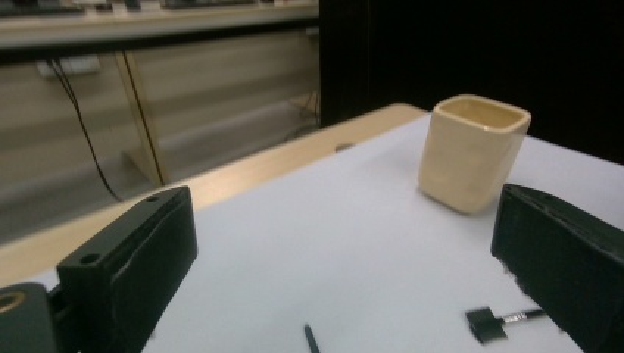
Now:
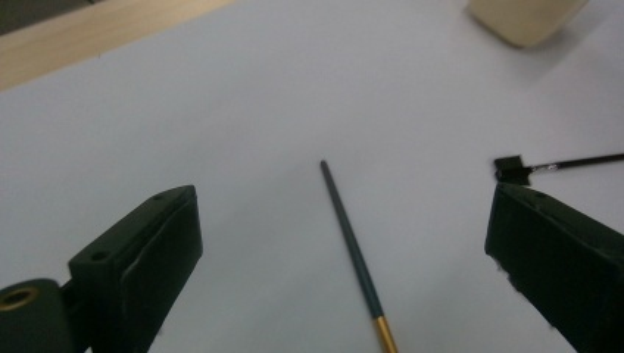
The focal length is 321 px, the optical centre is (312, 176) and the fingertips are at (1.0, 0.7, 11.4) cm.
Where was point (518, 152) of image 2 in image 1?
[486, 304]
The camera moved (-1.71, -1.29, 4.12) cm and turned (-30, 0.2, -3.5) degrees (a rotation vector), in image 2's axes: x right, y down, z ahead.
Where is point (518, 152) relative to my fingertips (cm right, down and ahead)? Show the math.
In image 1: (486, 304)
Lens distortion: small
Corrected for the turn = (486, 304) rotated by (30, -0.2, 3.5) degrees = (470, 139)
Shift in x = 470 - 518 = -48 px
Pixels from centre = 470 - 312 = 158 px
Depth = (focal length * move right - pixels from centre * move ahead) / shift = (321 * (-1.71) - 158 * 4.12) / (-48) = (-548.91 - 650.96) / (-48) = -1199.87 / (-48) = 25.0 cm
Right of the camera: about 16.2 cm
Down from the camera: about -1.9 cm
From the fingertips = (right, down, depth) - fingertips = (16.2, -1.9, 25.0) - (1.0, 0.7, 11.4) = (15.2, -2.6, 13.6) cm
Is that point where the fingertips would close? no
